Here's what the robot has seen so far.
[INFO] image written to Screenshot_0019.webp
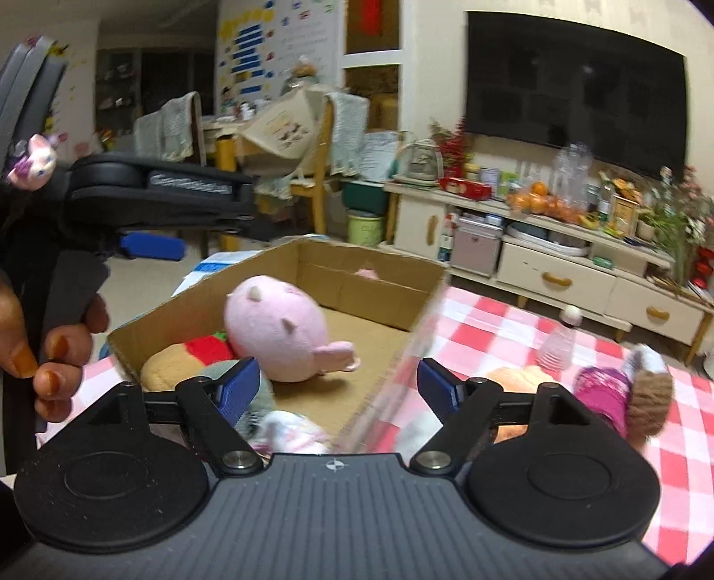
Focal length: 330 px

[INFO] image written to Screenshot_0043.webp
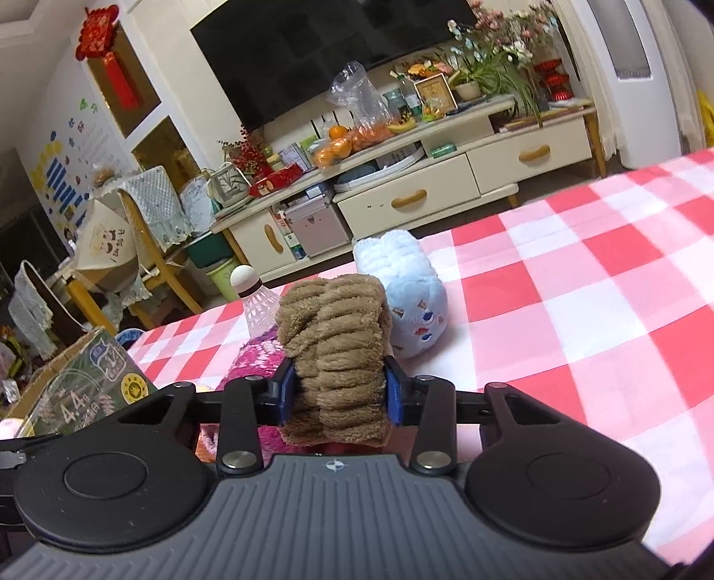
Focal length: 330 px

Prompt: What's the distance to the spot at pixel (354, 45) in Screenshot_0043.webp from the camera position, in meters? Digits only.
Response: 1.172

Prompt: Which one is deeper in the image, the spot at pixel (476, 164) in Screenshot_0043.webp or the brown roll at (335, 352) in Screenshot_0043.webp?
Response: spot at pixel (476, 164) in Screenshot_0043.webp

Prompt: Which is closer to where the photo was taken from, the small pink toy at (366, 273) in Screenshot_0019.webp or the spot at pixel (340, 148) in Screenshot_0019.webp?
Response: small pink toy at (366, 273) in Screenshot_0019.webp

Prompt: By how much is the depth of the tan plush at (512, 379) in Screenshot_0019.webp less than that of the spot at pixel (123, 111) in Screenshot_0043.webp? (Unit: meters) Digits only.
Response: 1.299

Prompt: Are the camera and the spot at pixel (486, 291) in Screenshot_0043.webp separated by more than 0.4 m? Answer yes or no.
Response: no

